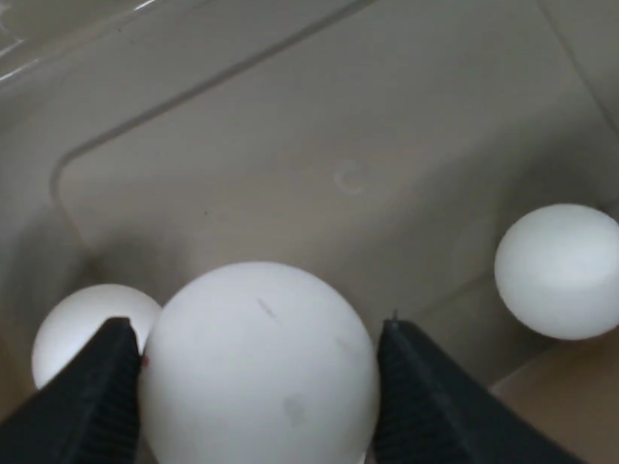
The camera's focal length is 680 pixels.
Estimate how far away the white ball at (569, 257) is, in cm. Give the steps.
True size ≈ 3.9 cm
Edges: (569, 204), (569, 339)
Apparent size = 339 − 204 = 135 px
Distance from the camera = focal length × true size / apparent size = 680 × 3.9 / 135 = 19.6 cm
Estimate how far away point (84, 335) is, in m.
0.175
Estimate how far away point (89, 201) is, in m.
0.214
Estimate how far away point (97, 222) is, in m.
0.213
